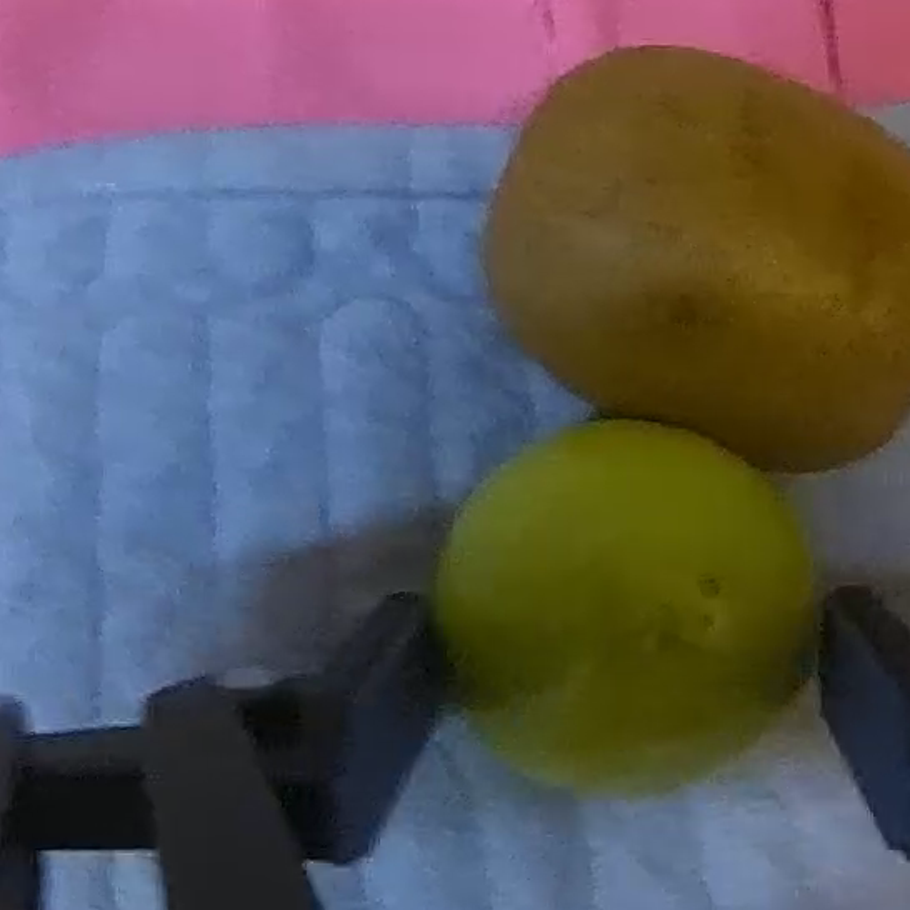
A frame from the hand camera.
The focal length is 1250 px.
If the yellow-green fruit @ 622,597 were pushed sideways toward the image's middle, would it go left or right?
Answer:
left
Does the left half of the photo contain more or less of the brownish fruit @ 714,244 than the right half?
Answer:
less
